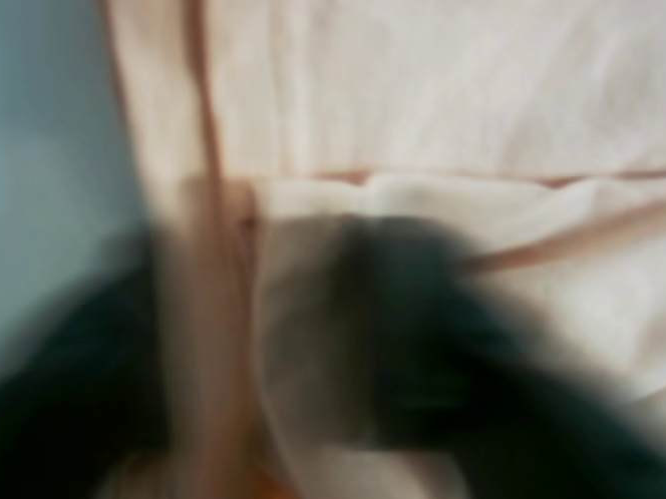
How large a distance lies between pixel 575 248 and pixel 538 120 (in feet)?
0.111

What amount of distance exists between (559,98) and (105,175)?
0.106m

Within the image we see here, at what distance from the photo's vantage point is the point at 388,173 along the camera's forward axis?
12.5 cm

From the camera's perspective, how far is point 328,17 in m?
0.116

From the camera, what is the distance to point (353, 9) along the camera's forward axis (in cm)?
11.8

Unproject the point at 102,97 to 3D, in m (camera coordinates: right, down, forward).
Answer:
(-0.046, -0.030, 0.107)

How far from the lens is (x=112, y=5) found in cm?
10.5

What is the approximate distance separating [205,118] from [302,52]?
0.082 feet

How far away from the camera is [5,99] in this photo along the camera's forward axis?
0.347 feet

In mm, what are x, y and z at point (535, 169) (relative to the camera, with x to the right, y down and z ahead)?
(48, -19, 138)

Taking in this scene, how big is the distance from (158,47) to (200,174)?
0.081ft

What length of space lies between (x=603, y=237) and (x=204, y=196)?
0.337 ft

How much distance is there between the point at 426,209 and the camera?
5.03 inches

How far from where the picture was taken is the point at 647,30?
14.4 cm

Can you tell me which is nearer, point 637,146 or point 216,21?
point 216,21

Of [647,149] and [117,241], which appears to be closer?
[117,241]

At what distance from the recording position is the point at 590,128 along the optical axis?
142 millimetres

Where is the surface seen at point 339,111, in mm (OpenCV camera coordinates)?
(1, -29, 119)

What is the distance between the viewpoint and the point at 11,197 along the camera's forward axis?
0.353ft

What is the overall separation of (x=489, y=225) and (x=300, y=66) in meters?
0.058
